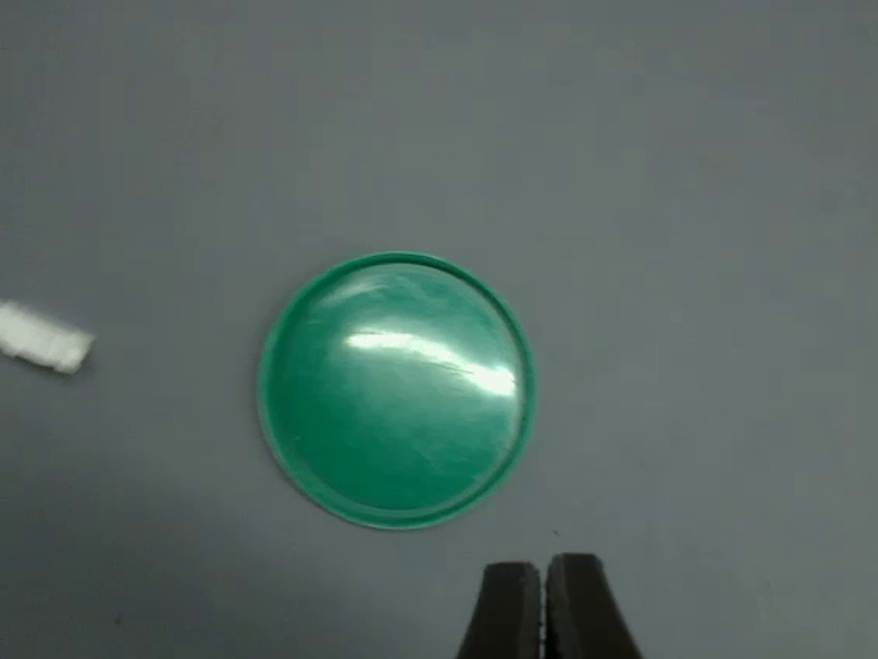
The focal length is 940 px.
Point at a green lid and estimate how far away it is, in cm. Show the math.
Location: (396, 389)
Opposite edges: (298, 487), (492, 293)
Size in the image = √((492 - 298)² + (487 - 293)²) = 274 px
Real size ≈ 8.7 cm
Distance = focal length × real size / size in the image = 940 × 8.7 / 274 = 29.8 cm
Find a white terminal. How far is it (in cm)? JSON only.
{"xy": [42, 341], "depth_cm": 28.8}
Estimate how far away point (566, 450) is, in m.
0.304
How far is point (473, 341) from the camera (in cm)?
30.2
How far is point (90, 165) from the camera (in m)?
0.301
